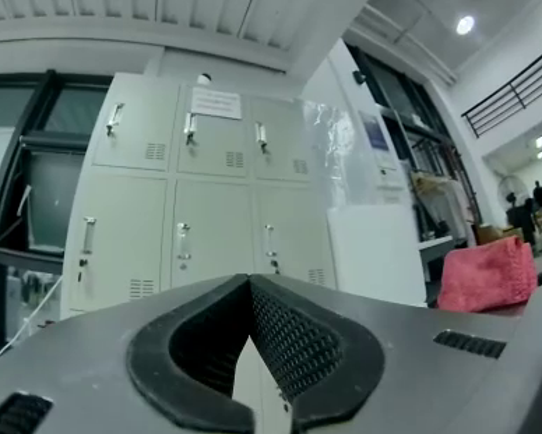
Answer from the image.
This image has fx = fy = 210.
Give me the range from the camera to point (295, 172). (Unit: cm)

Its depth is about 86.4 cm.

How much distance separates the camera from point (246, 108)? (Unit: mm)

843 mm, roughly.

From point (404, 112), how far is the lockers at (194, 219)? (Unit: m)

4.437 m

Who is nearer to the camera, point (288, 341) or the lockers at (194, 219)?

It looks like point (288, 341) is nearer.

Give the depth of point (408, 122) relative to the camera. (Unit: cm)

Looks like 299.6 cm.

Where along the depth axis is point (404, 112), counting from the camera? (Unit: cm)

I'd say 344.9 cm.

